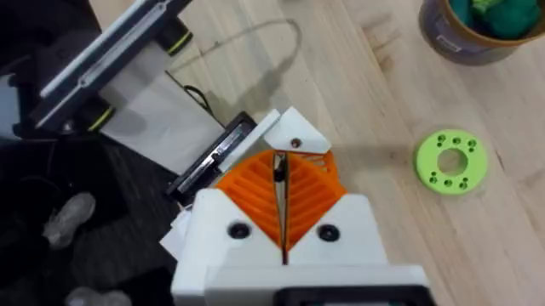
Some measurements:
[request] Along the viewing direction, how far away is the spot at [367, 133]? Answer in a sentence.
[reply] The spot at [367, 133] sits 0.442 m from the camera.
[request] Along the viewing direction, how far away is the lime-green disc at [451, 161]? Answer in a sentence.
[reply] The lime-green disc at [451, 161] sits 0.427 m from the camera.
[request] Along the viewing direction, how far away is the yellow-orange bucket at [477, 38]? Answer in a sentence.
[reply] The yellow-orange bucket at [477, 38] sits 0.337 m from the camera.
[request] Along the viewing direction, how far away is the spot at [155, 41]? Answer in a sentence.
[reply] The spot at [155, 41] sits 0.178 m from the camera.
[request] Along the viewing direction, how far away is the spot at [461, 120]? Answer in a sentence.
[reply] The spot at [461, 120] sits 0.426 m from the camera.
